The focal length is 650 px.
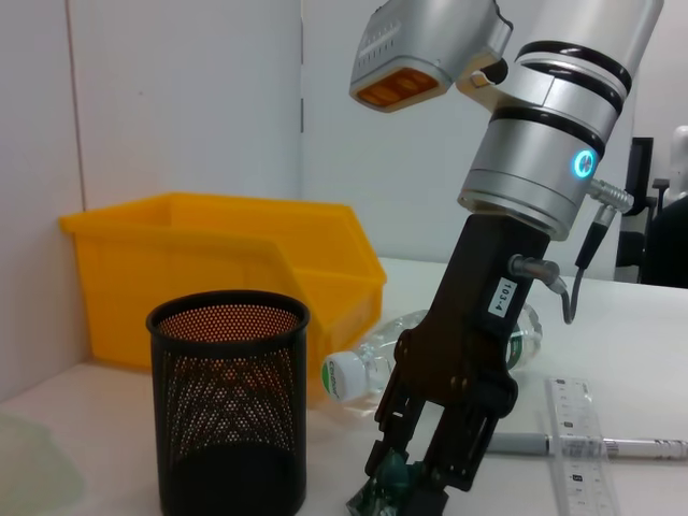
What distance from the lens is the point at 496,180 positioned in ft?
0.943

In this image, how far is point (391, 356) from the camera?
1.438 feet

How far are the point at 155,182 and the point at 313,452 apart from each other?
12.35 inches

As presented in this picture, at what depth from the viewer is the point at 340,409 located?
17.91 inches

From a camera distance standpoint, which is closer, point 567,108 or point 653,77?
point 567,108

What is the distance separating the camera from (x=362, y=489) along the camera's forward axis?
0.331 m

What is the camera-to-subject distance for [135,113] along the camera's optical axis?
56.5 cm

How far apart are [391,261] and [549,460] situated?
46.5 cm

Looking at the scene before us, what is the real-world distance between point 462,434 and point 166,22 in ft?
1.540

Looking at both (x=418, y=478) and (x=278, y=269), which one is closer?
(x=418, y=478)

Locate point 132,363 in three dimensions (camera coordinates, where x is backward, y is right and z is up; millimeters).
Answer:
(-520, -161, -81)

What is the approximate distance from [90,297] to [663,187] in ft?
7.298

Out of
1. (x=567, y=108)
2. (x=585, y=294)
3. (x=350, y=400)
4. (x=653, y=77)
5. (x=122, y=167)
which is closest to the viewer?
(x=567, y=108)

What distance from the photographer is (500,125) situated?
0.967 feet

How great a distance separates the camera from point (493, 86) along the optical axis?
0.934 ft

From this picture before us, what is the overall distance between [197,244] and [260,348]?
16.9 centimetres

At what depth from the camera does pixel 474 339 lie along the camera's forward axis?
289 mm

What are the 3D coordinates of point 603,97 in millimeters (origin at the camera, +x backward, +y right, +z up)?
(-283, 114, 70)

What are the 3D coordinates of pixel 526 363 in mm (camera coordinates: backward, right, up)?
(-504, 145, -79)

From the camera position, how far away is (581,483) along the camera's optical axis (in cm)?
36.6

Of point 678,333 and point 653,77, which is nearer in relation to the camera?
point 678,333

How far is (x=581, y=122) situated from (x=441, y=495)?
0.576ft

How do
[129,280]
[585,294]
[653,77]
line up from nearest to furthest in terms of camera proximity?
[129,280] < [585,294] < [653,77]
